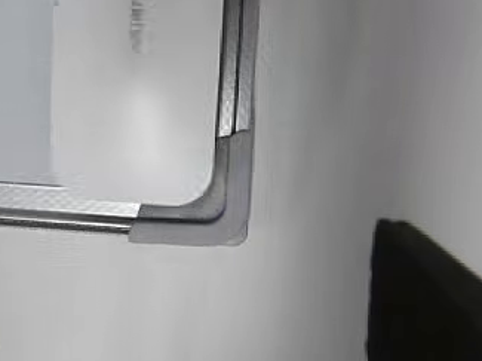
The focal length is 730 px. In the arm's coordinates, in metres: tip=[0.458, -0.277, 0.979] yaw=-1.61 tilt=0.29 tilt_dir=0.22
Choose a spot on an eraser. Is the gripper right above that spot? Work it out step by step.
Eraser: pixel (140, 23)
Spot straight below the gripper: (198, 123)
Error right in the image ≈ -0.023 m
Error up in the image ≈ 0.039 m
Image right, in the arm's axes = (cos(yaw), sin(yaw)) = (cos(-1.61), sin(-1.61)) = (-0.039, -0.999)
Image up, in the arm's axes = (-sin(yaw), cos(yaw)) = (0.999, -0.039)
Move = error right · image right + error up · image up = -0.023 · (-0.039, -0.999) + 0.039 · (0.999, -0.039) = (0.040, 0.021) m
New position = tip + move = (0.458, -0.277) + (0.040, 0.021) = (0.498, -0.256) m
Length of the move = √(0.040² + 0.021²) = 0.045 m
Lined up (within 0.02 m)? 0.045 ≥ 0.02, so no
